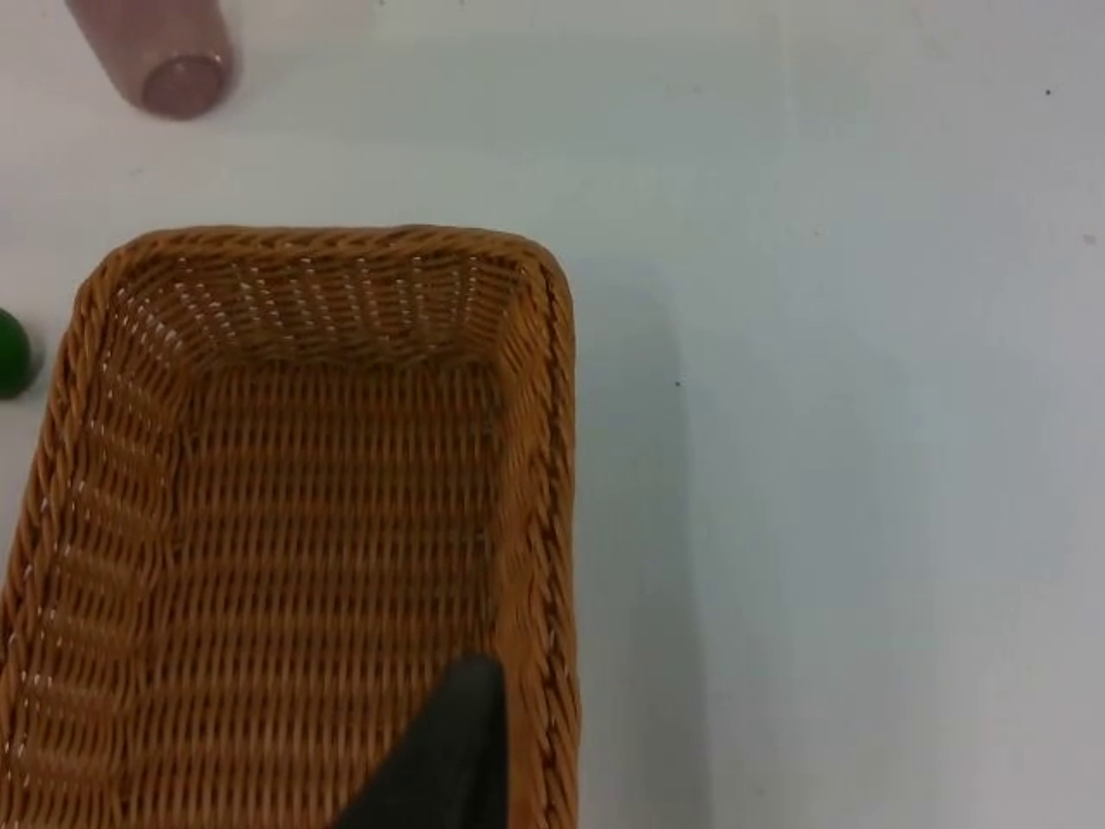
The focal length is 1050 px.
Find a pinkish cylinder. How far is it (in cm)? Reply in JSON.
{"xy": [163, 52], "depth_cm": 51.2}
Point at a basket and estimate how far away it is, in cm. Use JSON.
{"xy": [292, 517], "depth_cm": 43.7}
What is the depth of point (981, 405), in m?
0.460
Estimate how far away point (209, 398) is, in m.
0.459
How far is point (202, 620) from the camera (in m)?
0.415
